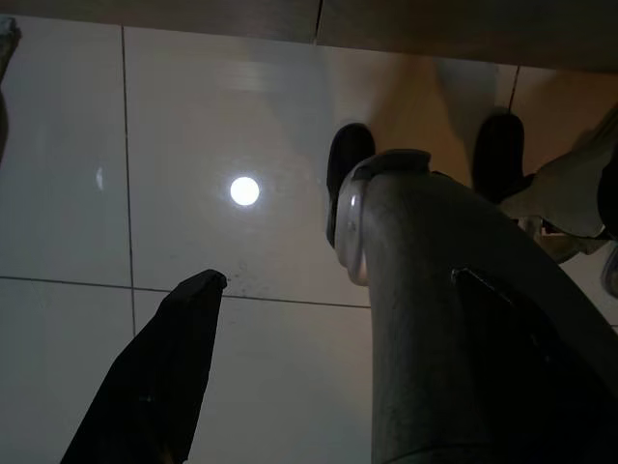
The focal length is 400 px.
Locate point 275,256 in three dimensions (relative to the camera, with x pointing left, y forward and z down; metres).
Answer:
(0.056, 0.621, 0.037)

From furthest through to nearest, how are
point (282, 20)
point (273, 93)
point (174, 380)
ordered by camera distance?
point (273, 93) → point (282, 20) → point (174, 380)

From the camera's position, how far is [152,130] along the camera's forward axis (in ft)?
1.860

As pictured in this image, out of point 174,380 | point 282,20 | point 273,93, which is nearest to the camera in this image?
point 174,380

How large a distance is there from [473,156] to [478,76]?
11.1cm

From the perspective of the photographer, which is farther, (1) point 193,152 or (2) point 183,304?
(1) point 193,152

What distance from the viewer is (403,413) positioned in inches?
4.01

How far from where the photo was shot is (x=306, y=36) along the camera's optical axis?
488 mm

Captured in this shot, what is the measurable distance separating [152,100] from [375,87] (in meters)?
0.318

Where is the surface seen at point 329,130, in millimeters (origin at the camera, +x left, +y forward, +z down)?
(-27, 570, -150)

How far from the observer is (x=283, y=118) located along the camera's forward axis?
0.565 m

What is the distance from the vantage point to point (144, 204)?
594 mm

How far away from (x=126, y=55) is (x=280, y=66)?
21.2 centimetres

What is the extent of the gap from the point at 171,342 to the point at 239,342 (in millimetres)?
606

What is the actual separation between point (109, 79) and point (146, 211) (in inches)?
7.54

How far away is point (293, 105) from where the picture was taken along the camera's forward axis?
1.838ft

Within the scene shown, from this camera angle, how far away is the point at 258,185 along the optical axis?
0.592 meters

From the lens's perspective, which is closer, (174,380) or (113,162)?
(174,380)

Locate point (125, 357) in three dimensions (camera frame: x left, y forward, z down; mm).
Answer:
(36, 75, 24)

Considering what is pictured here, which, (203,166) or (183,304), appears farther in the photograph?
(203,166)

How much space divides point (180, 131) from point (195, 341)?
537 mm

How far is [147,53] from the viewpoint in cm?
53.8

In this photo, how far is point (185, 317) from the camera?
82 millimetres
